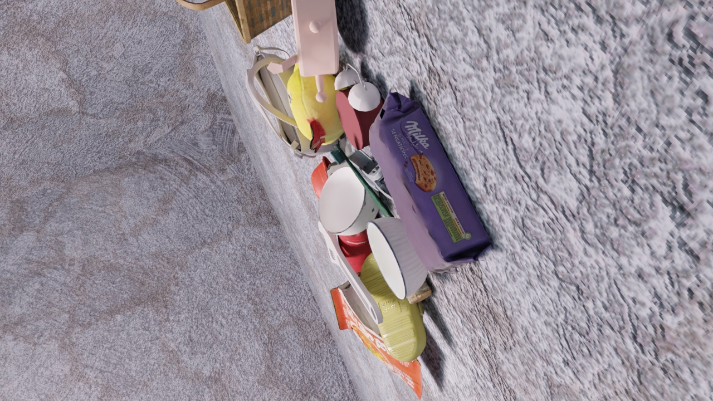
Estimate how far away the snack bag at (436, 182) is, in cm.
57.2
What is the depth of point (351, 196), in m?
0.81
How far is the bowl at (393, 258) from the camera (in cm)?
71.8
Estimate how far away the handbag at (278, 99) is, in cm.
85.8
